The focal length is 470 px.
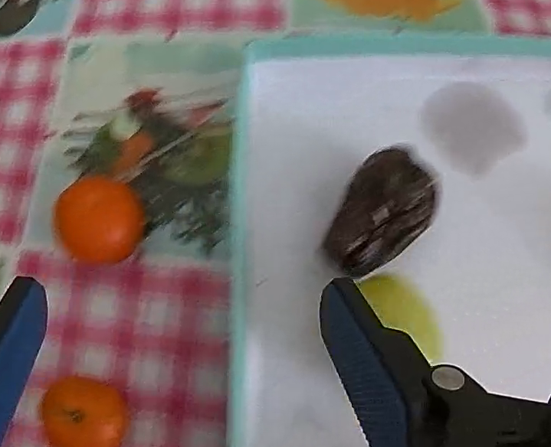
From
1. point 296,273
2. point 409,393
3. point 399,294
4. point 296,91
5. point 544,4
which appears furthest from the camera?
point 544,4

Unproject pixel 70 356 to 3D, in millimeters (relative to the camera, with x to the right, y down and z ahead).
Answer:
(-90, 63, 193)

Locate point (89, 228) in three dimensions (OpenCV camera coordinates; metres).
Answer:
(-0.076, 0.003, 0.182)

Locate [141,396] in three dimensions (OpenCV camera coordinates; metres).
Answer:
(-0.055, 0.077, 0.190)

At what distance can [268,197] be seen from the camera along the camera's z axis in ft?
0.690

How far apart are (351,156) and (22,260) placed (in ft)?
0.544

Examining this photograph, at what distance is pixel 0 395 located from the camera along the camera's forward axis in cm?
7.5

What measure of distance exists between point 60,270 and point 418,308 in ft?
0.517

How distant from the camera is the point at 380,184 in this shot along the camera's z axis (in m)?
0.180

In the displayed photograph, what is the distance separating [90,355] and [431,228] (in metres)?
0.162

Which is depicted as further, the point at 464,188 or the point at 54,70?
the point at 54,70

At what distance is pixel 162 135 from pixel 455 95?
152 millimetres

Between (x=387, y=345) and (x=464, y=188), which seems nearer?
(x=387, y=345)

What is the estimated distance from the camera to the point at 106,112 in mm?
228

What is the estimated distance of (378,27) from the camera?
9.31 inches

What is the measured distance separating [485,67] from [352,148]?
89 millimetres

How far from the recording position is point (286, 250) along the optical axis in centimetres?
20.4

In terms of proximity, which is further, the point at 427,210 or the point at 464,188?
the point at 464,188

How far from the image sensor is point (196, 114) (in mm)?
228

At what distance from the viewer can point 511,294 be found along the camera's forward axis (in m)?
0.198

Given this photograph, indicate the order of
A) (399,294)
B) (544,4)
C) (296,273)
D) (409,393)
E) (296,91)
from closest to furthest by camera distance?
1. (409,393)
2. (399,294)
3. (296,273)
4. (296,91)
5. (544,4)

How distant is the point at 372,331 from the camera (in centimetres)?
9.7

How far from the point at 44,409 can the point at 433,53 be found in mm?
236
